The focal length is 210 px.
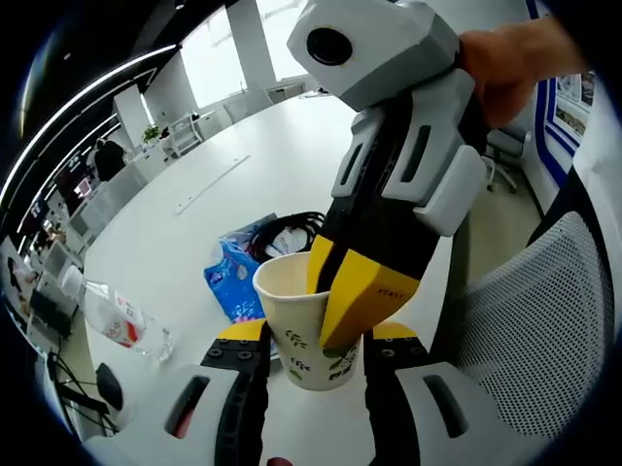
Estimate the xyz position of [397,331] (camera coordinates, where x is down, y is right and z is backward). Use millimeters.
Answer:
(49, 40, -86)

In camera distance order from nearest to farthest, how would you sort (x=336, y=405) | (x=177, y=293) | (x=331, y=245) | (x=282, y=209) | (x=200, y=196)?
(x=331, y=245) < (x=336, y=405) < (x=177, y=293) < (x=282, y=209) < (x=200, y=196)

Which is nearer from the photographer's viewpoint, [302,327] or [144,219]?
[302,327]

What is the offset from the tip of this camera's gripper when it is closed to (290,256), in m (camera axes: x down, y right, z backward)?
(-0.034, -0.014, -0.005)

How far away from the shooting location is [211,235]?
1.140 feet

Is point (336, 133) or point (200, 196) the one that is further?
point (336, 133)

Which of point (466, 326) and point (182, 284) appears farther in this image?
point (182, 284)

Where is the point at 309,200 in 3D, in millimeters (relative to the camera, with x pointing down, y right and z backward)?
(-55, -13, -362)

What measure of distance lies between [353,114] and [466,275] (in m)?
1.07

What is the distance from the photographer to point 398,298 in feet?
0.22

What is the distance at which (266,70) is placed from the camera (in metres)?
2.28

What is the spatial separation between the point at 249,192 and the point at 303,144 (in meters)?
0.25

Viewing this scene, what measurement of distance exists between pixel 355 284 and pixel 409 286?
0.02m

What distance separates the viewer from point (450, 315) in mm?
186

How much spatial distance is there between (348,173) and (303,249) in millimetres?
170

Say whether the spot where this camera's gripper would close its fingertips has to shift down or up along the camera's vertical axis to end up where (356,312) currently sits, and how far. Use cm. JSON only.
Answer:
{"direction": "up", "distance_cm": 2.1}

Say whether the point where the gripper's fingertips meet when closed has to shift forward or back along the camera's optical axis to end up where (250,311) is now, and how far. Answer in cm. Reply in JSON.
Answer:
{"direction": "forward", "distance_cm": 8.2}

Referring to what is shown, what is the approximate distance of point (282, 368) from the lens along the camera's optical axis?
0.575ft

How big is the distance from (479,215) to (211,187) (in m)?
1.76

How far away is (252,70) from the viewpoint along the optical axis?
235.2 centimetres

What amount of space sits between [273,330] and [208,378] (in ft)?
0.16

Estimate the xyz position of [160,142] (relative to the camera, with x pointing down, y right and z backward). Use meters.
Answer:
(-1.420, -2.487, -2.341)

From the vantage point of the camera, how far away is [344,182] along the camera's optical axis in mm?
109

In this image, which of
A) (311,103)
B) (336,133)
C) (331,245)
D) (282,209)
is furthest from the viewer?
(311,103)

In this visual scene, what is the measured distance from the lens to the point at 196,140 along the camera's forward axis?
272.3cm

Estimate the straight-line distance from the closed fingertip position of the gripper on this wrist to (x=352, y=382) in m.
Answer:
0.10

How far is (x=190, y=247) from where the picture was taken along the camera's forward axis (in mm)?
338
